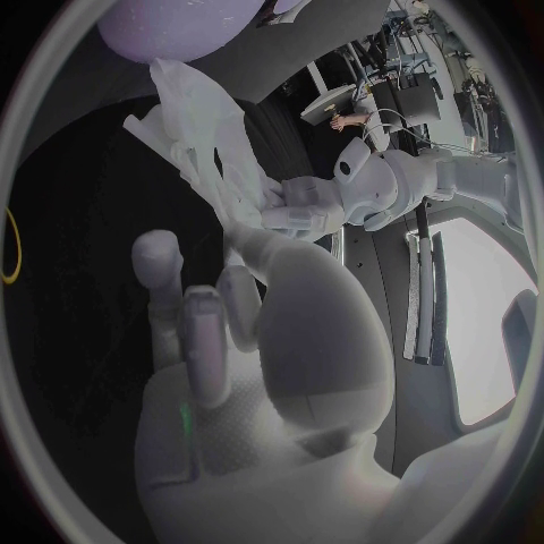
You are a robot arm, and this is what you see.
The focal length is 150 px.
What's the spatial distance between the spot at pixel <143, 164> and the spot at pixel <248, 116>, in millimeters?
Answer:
1055
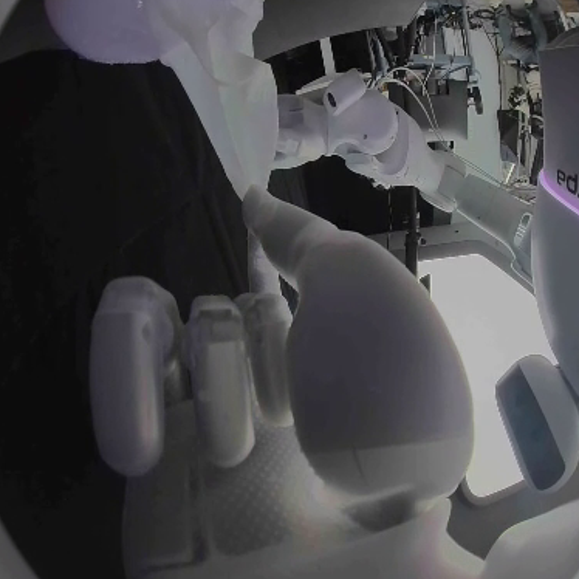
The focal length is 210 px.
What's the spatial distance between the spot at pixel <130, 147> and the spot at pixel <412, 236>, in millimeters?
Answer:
990
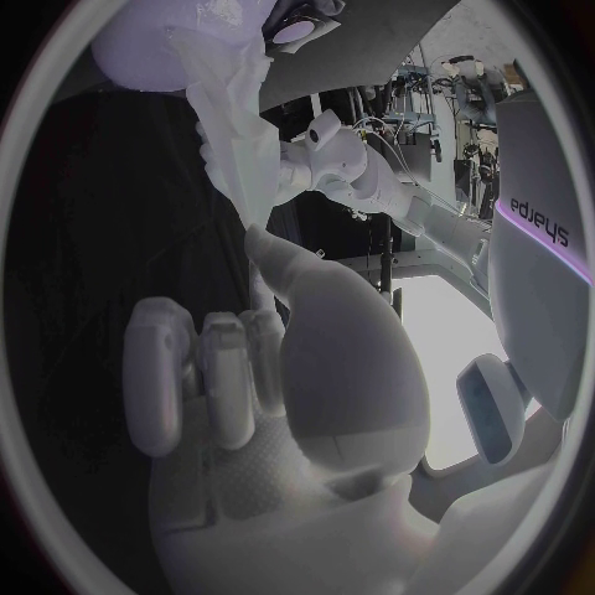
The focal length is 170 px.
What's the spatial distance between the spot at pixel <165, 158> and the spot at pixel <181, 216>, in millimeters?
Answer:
227
